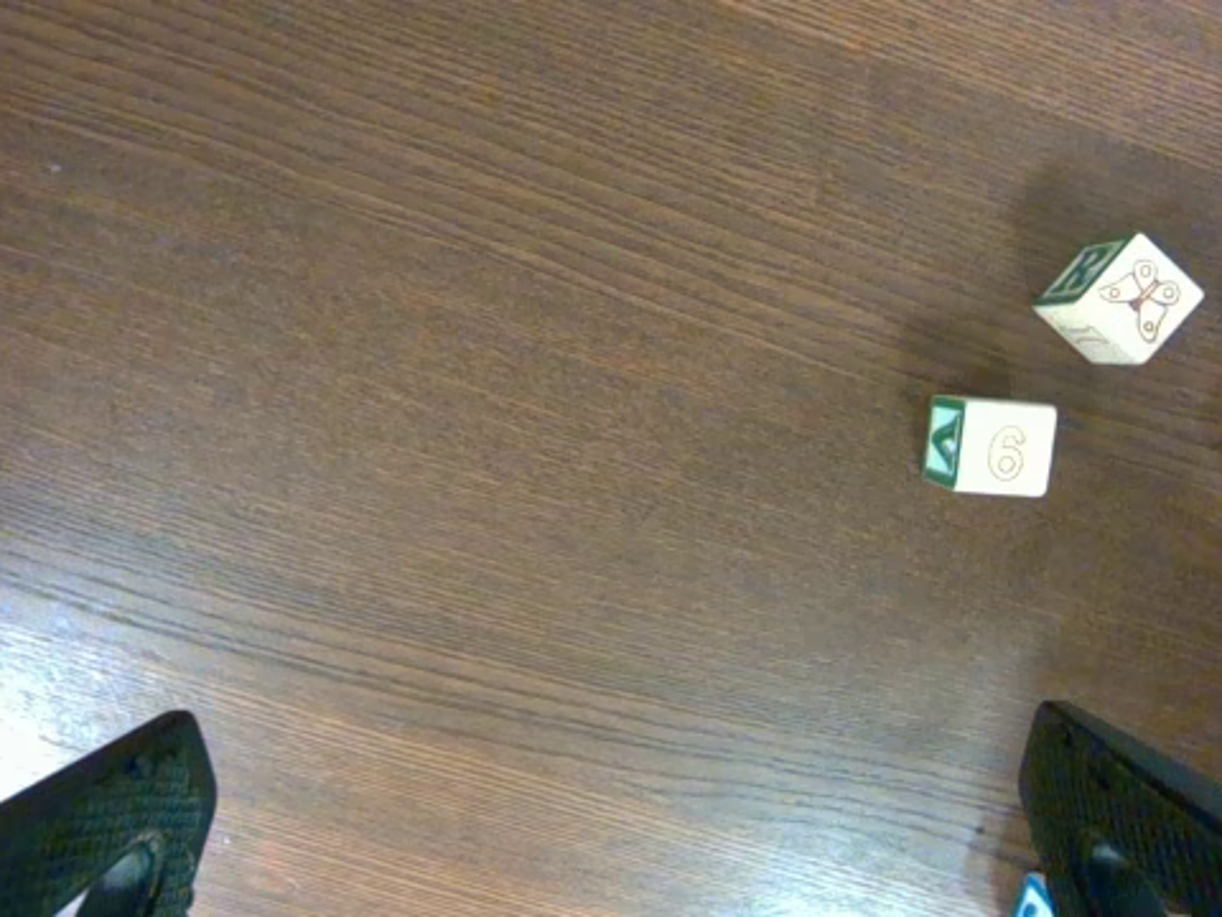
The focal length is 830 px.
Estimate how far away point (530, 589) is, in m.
0.301
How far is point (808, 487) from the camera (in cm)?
29.9
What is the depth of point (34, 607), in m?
0.297
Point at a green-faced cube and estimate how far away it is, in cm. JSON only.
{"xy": [1121, 296], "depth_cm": 26.1}
